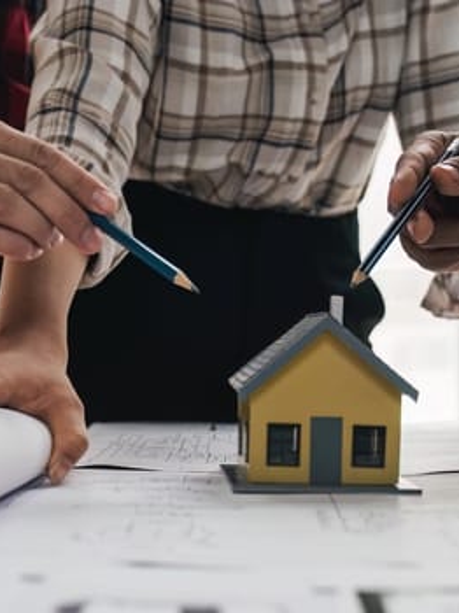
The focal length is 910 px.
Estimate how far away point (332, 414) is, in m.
0.639
